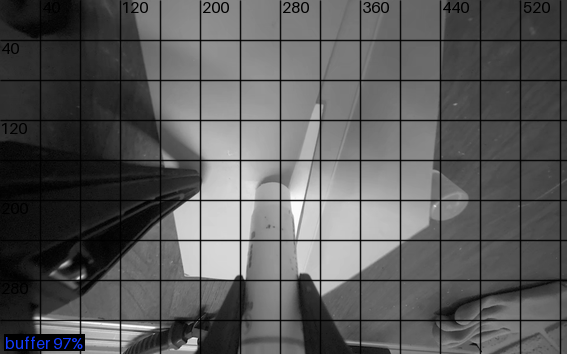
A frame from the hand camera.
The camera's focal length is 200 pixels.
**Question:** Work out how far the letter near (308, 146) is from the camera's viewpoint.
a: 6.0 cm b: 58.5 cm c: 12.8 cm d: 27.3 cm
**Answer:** c

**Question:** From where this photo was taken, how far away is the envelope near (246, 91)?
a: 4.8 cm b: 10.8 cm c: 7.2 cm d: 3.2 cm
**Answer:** b

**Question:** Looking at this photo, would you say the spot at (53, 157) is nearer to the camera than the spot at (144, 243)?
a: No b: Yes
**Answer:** b

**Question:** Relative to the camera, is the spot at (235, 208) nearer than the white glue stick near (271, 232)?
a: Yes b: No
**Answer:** b

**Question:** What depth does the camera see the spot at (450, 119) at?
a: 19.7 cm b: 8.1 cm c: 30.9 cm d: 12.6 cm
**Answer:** d

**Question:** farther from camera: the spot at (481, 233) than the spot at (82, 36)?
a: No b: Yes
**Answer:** b

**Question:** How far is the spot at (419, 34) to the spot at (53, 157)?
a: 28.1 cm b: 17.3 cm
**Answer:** b

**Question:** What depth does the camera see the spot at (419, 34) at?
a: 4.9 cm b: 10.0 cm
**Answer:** b

